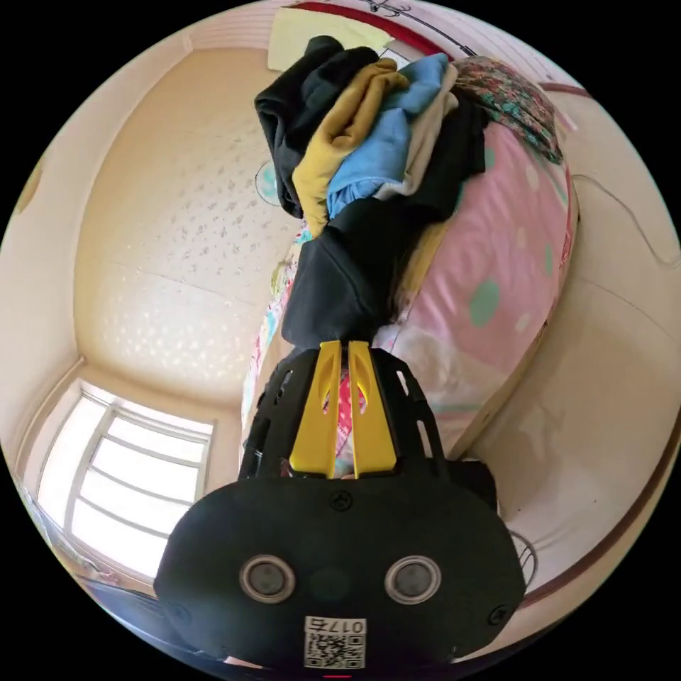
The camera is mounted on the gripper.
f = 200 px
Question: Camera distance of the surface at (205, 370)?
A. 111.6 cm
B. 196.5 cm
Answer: B

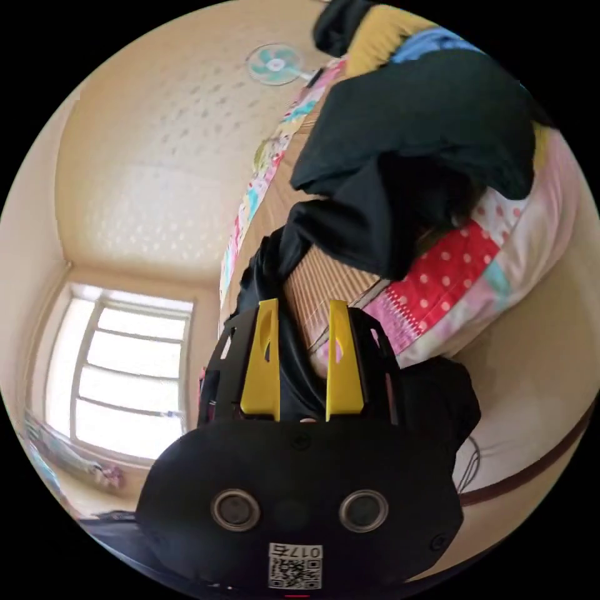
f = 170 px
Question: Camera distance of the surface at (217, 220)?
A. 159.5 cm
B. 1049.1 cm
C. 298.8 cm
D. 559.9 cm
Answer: A

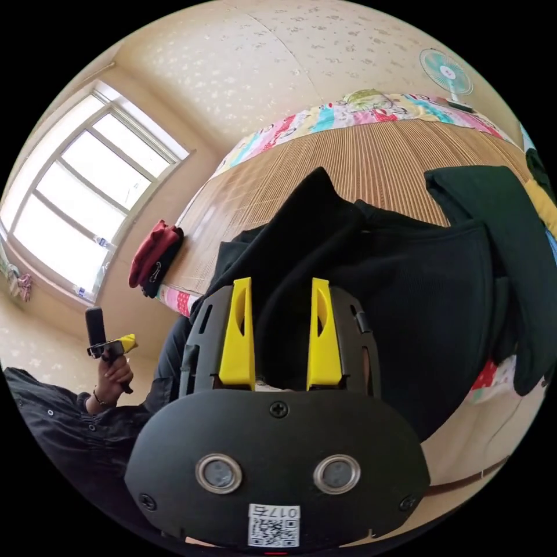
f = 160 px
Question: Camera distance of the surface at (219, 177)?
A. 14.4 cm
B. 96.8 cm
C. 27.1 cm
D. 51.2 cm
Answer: B

